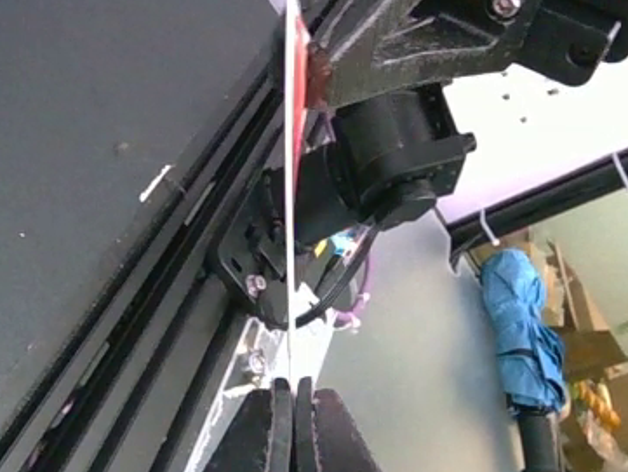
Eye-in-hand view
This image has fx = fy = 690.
pixel [472, 286] distance from lens: 83.7cm
pixel [409, 371] depth (from camera): 60.4cm
camera-to-pixel [416, 441] distance: 56.7cm
distance pixel [534, 30] to pixel [472, 286]: 68.4cm
front-most of pixel [501, 4], pixel [251, 300]: pixel [501, 4]
line length pixel [117, 284] to pixel [409, 371]: 32.1cm
